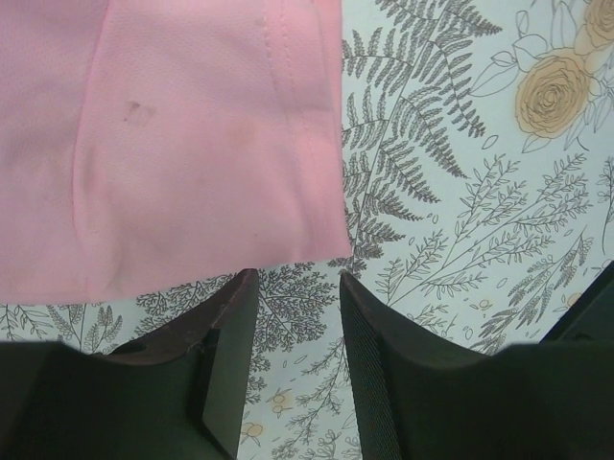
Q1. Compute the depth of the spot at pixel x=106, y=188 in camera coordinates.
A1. Around 16.3 cm.

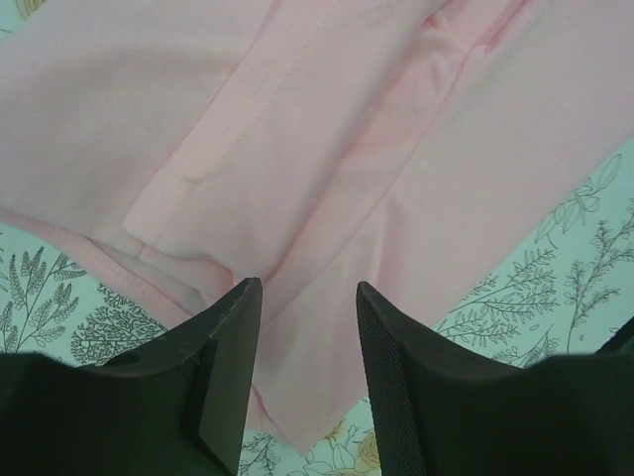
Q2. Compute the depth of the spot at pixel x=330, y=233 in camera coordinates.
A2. Around 20.1 cm.

